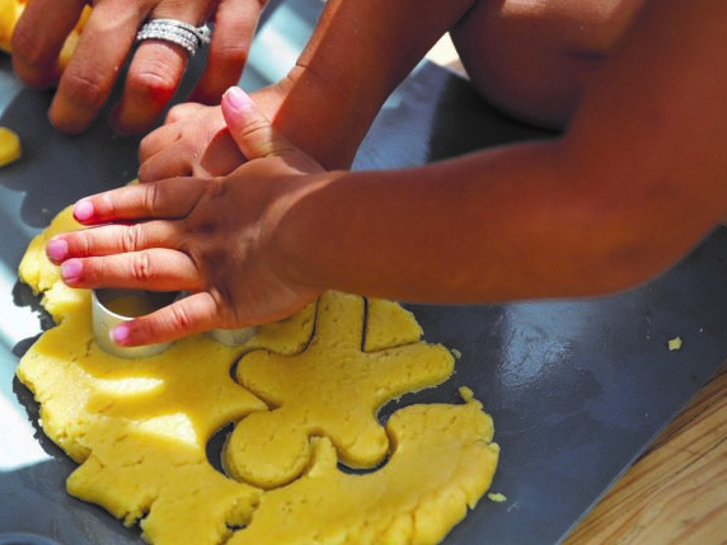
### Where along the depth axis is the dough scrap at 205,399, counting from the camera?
About 64.8 cm from the camera.

